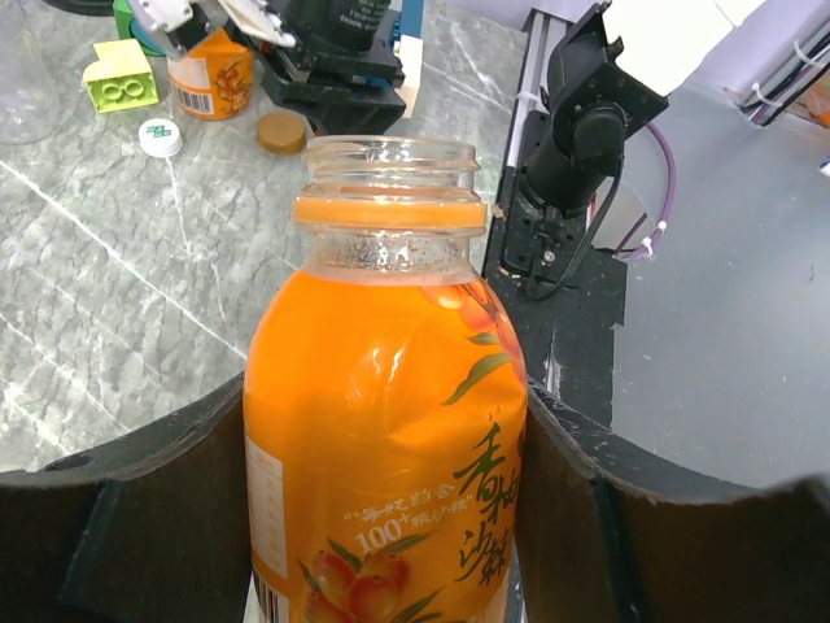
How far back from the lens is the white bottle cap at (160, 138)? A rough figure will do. 39 cm
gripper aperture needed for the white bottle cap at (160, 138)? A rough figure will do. 3 cm
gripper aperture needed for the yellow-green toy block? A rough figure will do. 5 cm
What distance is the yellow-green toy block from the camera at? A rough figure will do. 39 cm
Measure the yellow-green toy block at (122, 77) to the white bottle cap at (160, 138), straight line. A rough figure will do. 6 cm
